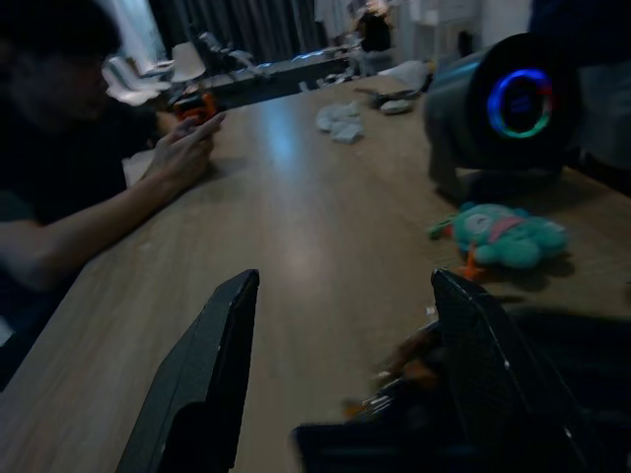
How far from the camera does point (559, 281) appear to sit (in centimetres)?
33.3

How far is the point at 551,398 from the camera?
0.066 meters

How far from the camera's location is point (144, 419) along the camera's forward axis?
0.064 metres

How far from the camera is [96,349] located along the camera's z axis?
395 mm

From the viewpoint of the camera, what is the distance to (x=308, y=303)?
389 millimetres

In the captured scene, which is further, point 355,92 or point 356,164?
point 355,92

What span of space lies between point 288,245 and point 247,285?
376 millimetres

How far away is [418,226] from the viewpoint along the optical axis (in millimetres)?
455

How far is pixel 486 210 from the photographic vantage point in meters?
0.379

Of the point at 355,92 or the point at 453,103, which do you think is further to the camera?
the point at 355,92

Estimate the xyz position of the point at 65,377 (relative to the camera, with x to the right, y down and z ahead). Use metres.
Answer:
(-0.237, 0.132, 0.371)

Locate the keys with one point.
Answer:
[395, 379]

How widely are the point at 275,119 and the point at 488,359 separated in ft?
2.960

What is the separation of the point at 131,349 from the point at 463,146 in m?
0.412

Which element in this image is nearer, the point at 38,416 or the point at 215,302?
the point at 215,302

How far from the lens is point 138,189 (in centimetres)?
61.9

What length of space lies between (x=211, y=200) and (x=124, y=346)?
288 millimetres

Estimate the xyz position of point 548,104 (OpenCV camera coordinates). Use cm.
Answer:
(24.4, -14.0, 41.2)
